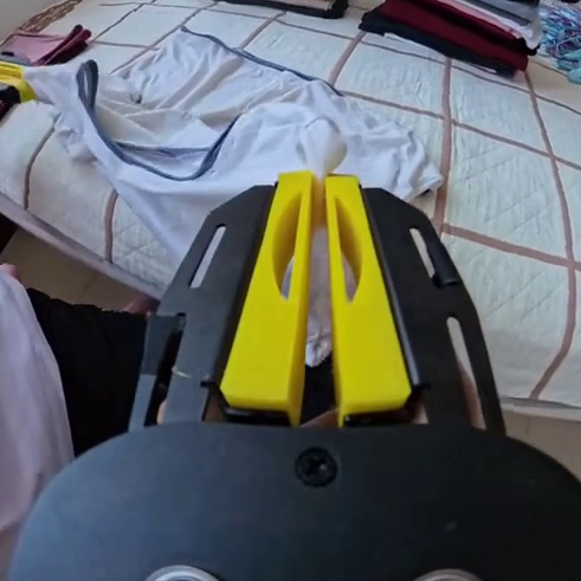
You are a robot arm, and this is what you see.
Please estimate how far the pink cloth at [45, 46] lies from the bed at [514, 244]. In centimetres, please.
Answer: 87.0
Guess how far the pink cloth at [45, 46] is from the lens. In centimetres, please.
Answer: 44.0
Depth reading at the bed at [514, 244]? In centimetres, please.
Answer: 31.1
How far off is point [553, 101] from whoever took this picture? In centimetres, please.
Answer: 42.4
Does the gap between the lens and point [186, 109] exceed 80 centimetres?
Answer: Nope.
